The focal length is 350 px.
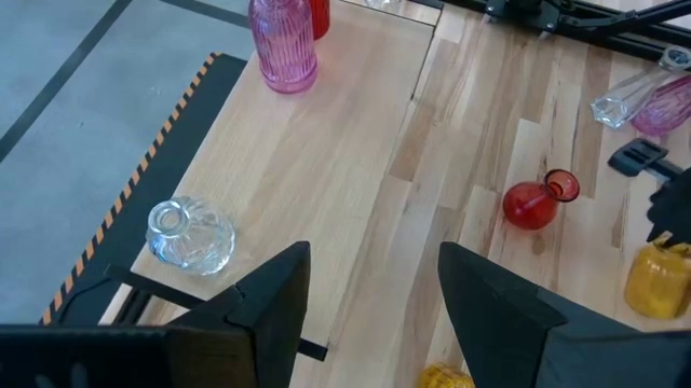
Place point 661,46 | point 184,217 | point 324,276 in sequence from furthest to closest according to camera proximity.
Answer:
1. point 661,46
2. point 324,276
3. point 184,217

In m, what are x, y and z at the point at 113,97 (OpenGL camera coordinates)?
(-1.037, 0.442, -1.536)

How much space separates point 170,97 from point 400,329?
4.961 feet

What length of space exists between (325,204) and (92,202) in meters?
1.408

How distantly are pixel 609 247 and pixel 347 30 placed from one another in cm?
47.4

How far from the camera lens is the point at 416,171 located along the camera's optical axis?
0.532m

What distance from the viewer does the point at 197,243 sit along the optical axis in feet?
0.947

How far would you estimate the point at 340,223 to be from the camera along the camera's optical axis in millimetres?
348

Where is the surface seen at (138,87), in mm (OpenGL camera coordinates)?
(-937, 491, -1554)

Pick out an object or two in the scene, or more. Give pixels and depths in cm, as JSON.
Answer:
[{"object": "shelf", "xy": [323, 162], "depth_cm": 37.1}]

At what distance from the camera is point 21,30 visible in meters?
1.661

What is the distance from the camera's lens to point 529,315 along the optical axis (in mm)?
63

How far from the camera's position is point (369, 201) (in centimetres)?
35.7

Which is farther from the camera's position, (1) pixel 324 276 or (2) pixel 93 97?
(2) pixel 93 97

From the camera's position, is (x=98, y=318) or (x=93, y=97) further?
(x=93, y=97)

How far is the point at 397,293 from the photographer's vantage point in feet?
1.534

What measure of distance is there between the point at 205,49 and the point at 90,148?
2.193 ft

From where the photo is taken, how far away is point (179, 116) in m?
1.486
